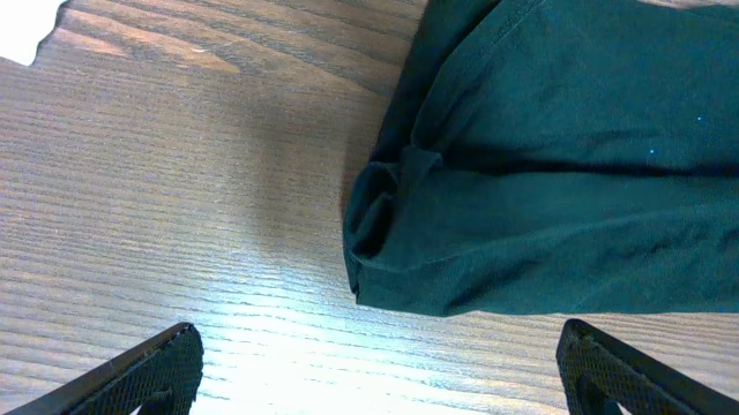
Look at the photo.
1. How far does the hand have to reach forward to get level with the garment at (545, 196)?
Around 132 mm
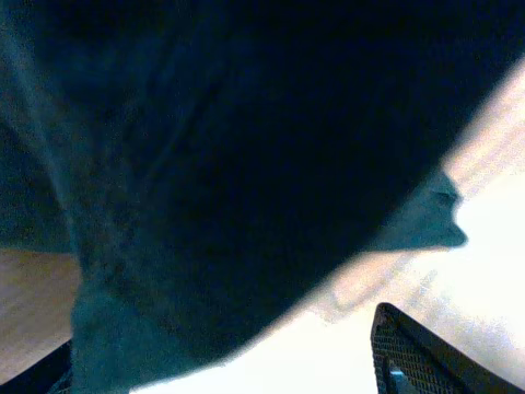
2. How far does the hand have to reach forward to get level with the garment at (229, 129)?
Around 119 mm
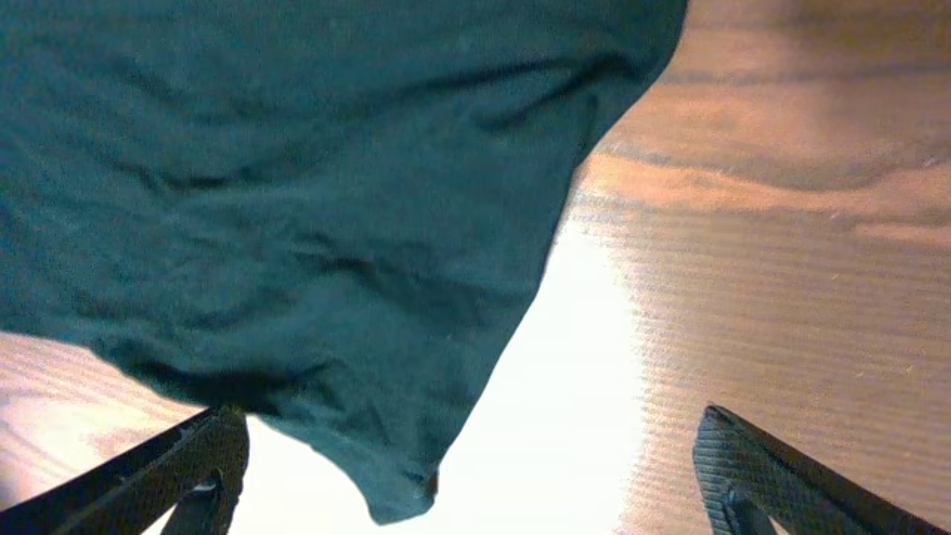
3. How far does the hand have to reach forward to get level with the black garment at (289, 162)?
Around 153 mm
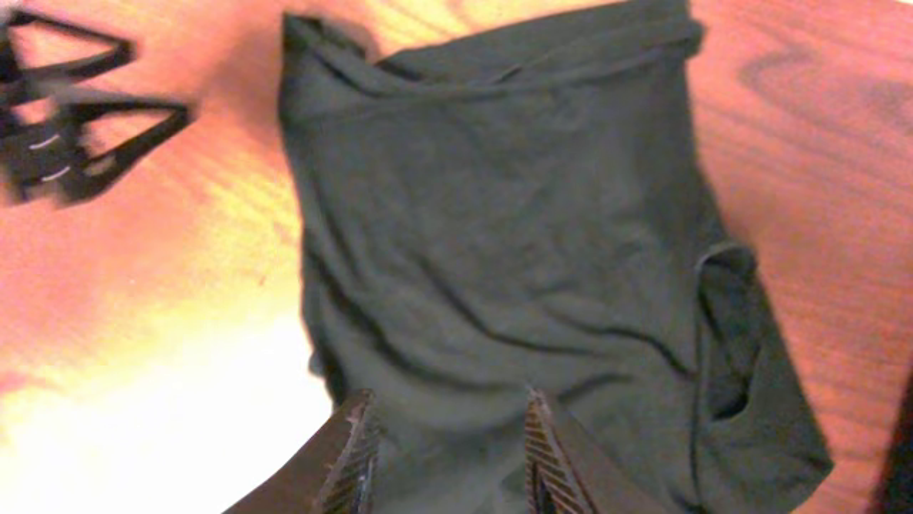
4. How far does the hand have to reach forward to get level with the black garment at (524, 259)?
Around 239 mm
